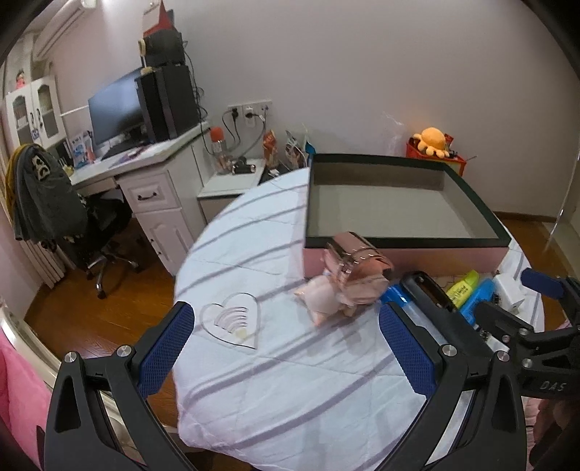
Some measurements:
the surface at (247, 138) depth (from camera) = 116 centimeters
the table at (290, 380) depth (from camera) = 16 centimeters
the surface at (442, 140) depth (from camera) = 86 centimeters
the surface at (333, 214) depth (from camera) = 33 centimeters
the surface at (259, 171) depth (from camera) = 112 centimeters
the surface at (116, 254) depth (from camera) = 119 centimeters
